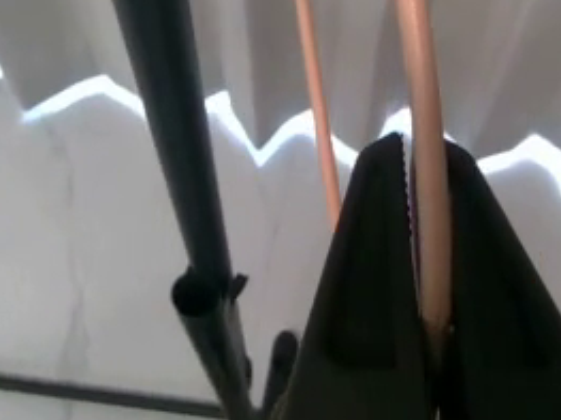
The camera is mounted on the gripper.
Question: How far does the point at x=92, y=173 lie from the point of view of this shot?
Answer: 1.21 m from the camera.

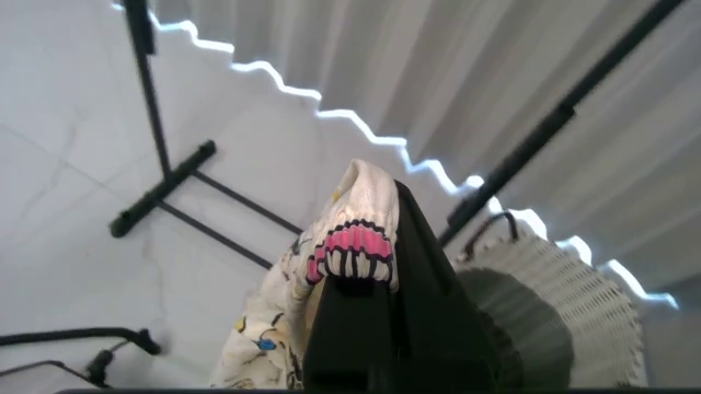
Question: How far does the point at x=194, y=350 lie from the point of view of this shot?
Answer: 0.83 m from the camera.

